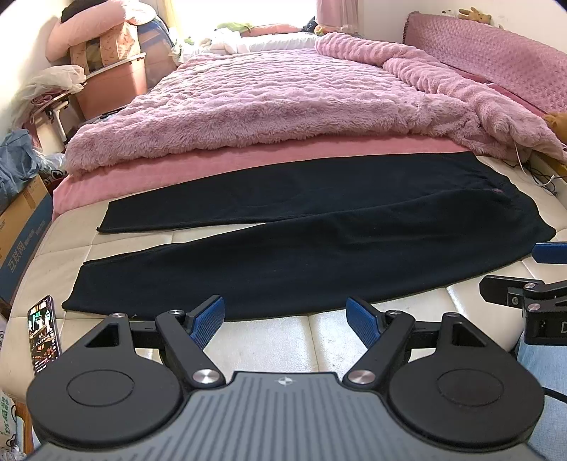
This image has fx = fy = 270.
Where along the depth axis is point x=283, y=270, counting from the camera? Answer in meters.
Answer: I'd estimate 0.350 m.
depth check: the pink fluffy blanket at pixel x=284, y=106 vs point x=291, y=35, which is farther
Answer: Point x=291, y=35, I'd say.
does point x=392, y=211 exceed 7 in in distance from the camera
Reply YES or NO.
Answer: YES
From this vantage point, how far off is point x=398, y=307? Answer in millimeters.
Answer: Roughly 305 mm from the viewpoint.
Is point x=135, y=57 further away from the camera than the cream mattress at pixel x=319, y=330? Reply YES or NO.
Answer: YES
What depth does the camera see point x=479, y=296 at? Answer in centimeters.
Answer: Somewhere near 29.6 cm.
